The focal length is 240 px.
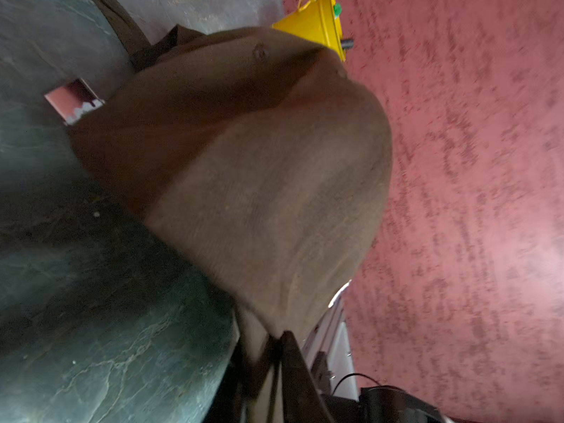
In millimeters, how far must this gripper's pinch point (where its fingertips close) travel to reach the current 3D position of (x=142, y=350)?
90

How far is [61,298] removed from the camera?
0.104m

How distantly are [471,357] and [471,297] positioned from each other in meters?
0.122

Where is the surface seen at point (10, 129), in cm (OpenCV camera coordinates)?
(-12.0, -3.4, 9.6)

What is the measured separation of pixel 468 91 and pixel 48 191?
636 millimetres

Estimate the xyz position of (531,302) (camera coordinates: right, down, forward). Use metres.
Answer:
(0.468, 0.160, 0.483)

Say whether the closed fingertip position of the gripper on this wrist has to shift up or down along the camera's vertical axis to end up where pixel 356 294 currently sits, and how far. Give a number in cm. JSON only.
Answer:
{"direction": "down", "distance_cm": 14.4}

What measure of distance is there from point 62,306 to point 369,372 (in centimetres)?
69.0

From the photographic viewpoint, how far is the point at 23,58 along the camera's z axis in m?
0.103

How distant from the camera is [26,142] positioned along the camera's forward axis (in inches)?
3.96

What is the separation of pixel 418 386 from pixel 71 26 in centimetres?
78.3

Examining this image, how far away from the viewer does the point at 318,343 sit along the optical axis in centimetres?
42.5

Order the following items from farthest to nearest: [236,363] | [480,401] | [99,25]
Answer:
1. [480,401]
2. [99,25]
3. [236,363]

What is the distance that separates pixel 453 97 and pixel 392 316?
45.5 cm

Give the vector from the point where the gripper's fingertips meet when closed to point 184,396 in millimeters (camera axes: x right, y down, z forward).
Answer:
(-61, 69, 64)

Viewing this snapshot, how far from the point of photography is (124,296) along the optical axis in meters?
0.130

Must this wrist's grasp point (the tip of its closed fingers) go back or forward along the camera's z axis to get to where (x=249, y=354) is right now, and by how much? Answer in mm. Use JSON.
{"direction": "back", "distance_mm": 18}

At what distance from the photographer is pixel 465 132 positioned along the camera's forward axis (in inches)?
19.33

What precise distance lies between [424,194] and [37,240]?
0.595m

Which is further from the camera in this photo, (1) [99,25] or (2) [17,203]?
(1) [99,25]

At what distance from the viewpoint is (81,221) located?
115mm

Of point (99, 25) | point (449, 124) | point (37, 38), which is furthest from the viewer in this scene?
point (449, 124)

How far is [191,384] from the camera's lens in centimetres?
16.6

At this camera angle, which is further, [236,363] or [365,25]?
[365,25]

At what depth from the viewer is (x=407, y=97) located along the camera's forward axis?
521 mm

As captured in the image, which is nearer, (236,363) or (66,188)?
(236,363)

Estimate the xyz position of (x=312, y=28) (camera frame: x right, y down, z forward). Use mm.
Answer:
(45, -258, 360)
